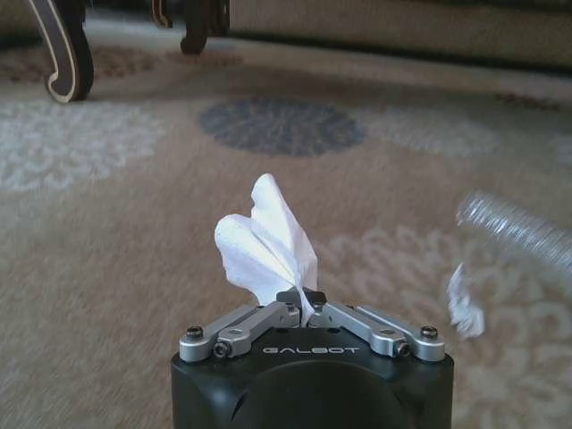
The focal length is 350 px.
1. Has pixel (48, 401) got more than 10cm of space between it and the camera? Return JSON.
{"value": true}
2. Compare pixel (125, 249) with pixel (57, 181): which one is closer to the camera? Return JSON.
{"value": "pixel (125, 249)"}
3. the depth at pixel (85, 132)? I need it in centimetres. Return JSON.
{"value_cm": 65.6}
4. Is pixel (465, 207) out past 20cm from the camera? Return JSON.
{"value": true}
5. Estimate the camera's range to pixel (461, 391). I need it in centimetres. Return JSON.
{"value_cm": 27.9}
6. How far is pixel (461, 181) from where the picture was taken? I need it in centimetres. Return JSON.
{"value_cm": 59.5}
